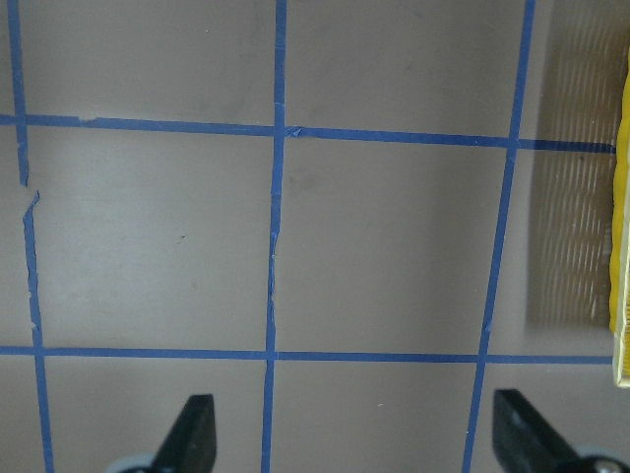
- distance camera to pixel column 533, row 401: 0.534 m
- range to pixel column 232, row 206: 0.463 m
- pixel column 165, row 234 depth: 0.466 m
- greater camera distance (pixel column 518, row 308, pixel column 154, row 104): pixel column 518, row 308
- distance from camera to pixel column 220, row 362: 0.501 m
